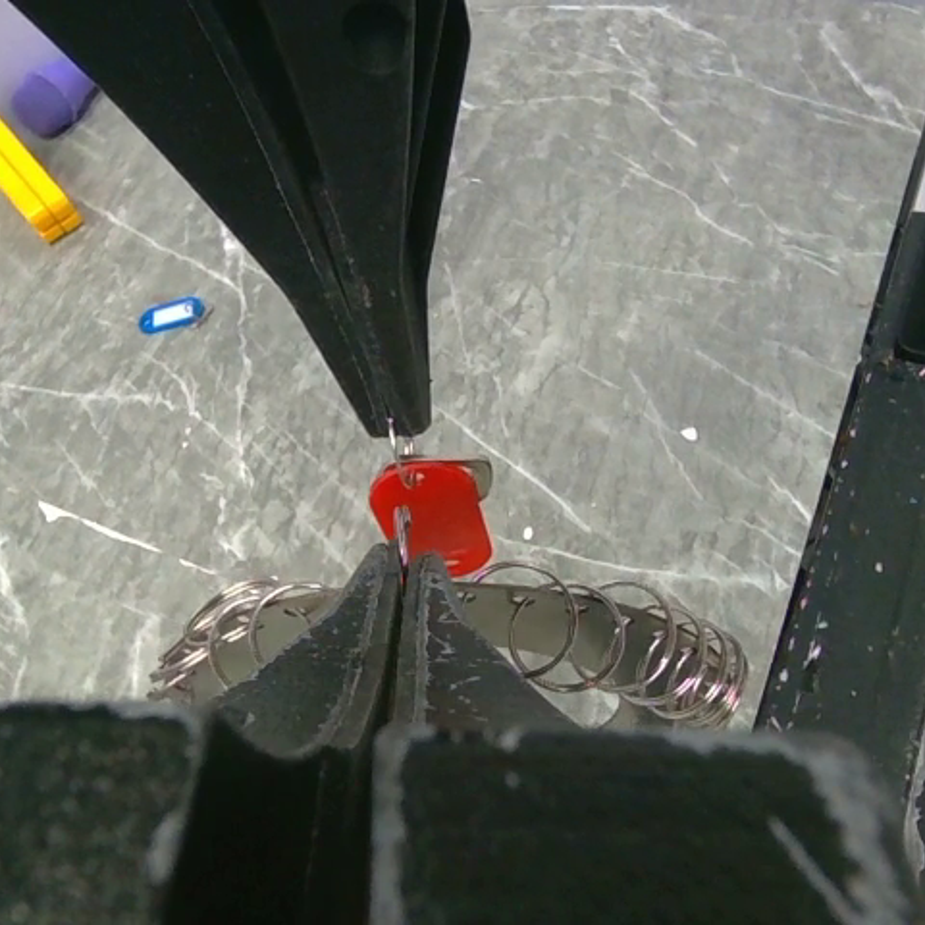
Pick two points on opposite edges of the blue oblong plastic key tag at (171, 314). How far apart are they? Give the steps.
Actual span ≈ 4.8 cm
Edge pixels: (140, 323), (205, 306)
Span in pixels = √((205 − 140)² + (323 − 306)²) = 67 px
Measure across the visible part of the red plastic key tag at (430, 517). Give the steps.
Actual span ≈ 2.3 cm
Edge pixels: (374, 517), (482, 517)
Span in pixels = 482 − 374 = 108 px
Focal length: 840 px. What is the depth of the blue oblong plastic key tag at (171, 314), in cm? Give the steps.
Distance from the camera = focal length × actual span ÷ span in pixels = 840 × 4.8 ÷ 67 = 60.2 cm
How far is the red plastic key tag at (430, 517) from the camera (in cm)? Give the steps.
Distance from the camera = focal length × actual span ÷ span in pixels = 840 × 2.3 ÷ 108 = 17.9 cm
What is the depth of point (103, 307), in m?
0.609
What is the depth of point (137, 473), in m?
0.520
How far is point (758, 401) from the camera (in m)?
0.464
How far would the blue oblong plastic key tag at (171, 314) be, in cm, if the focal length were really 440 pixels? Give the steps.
Distance from the camera = focal length × actual span ÷ span in pixels = 440 × 4.8 ÷ 67 = 31.5 cm
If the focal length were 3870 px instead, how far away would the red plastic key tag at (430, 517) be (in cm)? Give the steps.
Distance from the camera = focal length × actual span ÷ span in pixels = 3870 × 2.3 ÷ 108 = 82.4 cm
